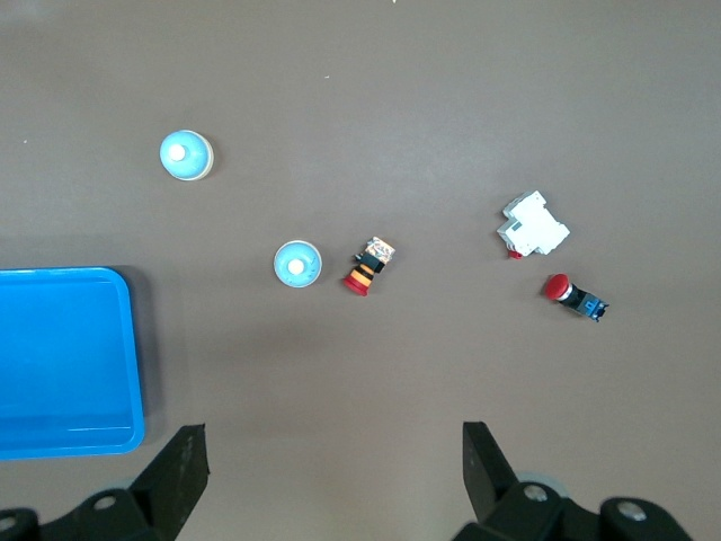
Relative to the camera, point (638, 112) sits at a depth of twenty-three inches.
Point (266, 220) sits twenty-three inches from the camera.
In this image, the depth of point (462, 154) is roughly twenty-three inches.
distance from point (638, 112) to point (462, 154) is roughly ten inches
The image puts point (229, 51) at a depth of twenty-two inches.
